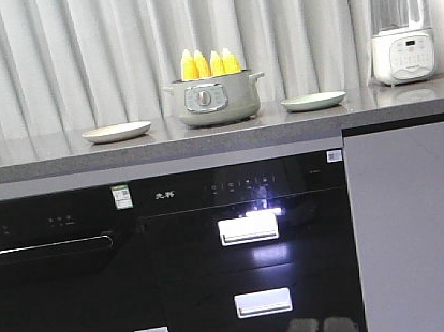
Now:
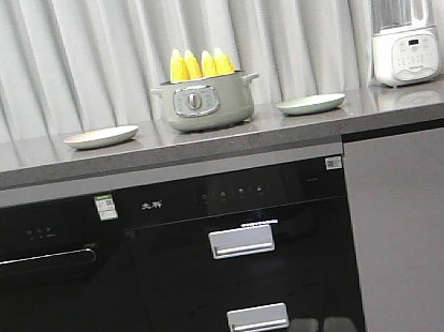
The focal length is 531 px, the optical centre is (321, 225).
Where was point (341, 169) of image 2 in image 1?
[341, 162]
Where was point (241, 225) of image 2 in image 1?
[248, 214]
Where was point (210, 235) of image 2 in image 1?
[219, 223]
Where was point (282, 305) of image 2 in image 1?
[286, 290]
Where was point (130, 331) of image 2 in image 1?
[143, 314]
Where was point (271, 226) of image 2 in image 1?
[275, 215]
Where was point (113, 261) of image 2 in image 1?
[128, 248]
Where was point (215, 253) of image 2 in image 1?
[223, 240]
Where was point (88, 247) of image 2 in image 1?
[105, 234]
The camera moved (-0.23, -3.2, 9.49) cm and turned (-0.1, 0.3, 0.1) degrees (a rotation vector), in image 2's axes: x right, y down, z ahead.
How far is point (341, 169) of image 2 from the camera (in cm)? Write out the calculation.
Match in image 1: (341, 162)
Lens distortion: small
Without the rotation = (341, 162) rotated by (0.1, -0.3, -0.1) degrees = (338, 161)
Disparity in y = 161 - 169 = -8 px, too small to triangulate
Estimated depth ≈ 136.9 cm
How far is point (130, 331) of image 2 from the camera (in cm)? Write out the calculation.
Match in image 1: (143, 314)
Lens distortion: small
Without the rotation = (143, 314) rotated by (0.1, -0.3, -0.1) degrees = (140, 314)
Disparity in y = 314 - 331 = -17 px
Pixels from centre = 314 - 225 = 89 px
Depth = (focal length · move down - pixels from centre · move ahead) / disparity = (531 · (-3.2) - 89 · 9.49) / (-17) = (-1699.2 - 844.61) / (-17) = -2543.81 / (-17) = 149.6 cm
